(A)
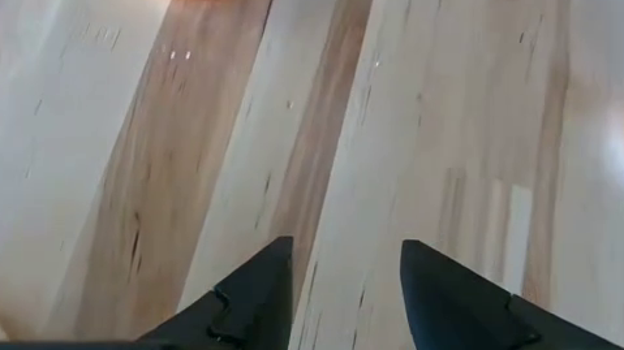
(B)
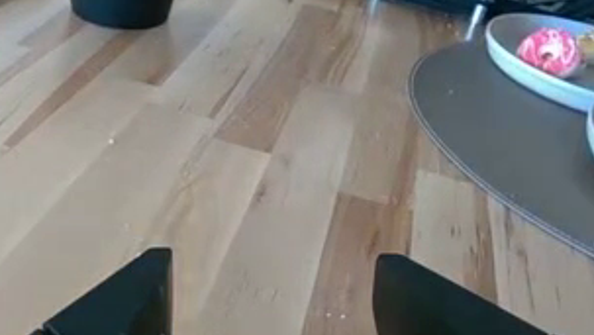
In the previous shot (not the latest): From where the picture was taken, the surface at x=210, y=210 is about 6.9in away.
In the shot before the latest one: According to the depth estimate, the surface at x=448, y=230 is 7.1in from the camera.
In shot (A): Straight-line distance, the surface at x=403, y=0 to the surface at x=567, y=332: 7.2in.
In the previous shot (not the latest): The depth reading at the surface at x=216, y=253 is 6.7in.
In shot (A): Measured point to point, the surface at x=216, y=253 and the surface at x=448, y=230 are 3.9in apart.
